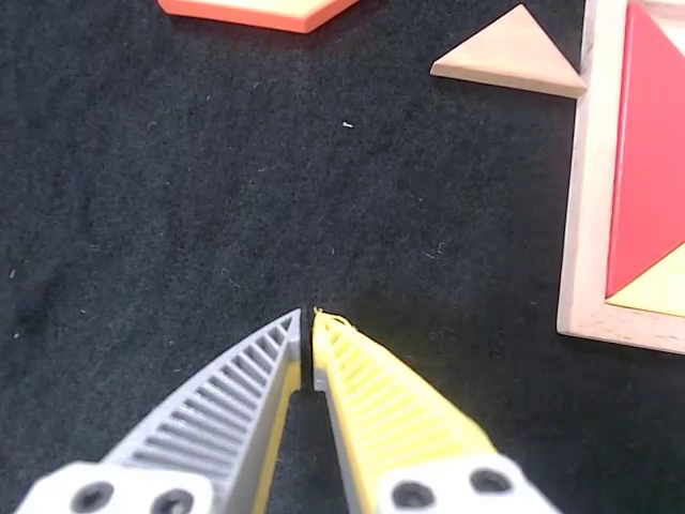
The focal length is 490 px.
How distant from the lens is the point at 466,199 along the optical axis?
15.4cm

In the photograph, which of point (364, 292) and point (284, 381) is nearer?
point (284, 381)

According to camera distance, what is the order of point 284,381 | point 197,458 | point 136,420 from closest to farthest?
point 197,458 < point 284,381 < point 136,420

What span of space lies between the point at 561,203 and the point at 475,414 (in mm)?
70

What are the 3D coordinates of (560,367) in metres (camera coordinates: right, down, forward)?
(0.069, 0.035, 0.146)

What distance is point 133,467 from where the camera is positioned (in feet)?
0.267

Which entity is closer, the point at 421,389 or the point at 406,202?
the point at 421,389

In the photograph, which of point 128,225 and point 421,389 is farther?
point 128,225

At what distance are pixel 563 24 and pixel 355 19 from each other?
0.069 metres

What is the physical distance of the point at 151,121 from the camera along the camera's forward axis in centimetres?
16.1

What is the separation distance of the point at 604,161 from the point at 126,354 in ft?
0.522

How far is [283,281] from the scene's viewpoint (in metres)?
0.152

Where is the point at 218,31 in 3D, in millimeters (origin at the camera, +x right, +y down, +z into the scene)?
(-38, -74, 166)

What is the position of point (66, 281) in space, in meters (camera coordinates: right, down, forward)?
(-0.083, 0.009, 0.154)

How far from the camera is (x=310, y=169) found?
0.516 ft

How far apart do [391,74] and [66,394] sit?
0.471 ft

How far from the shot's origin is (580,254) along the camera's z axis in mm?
148

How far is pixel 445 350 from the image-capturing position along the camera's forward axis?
14.8cm

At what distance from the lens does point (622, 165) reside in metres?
0.152

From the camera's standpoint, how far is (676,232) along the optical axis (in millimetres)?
147

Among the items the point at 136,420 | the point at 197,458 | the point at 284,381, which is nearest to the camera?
the point at 197,458

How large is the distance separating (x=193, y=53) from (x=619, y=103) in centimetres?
13.9

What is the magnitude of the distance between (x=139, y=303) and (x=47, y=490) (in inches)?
3.28
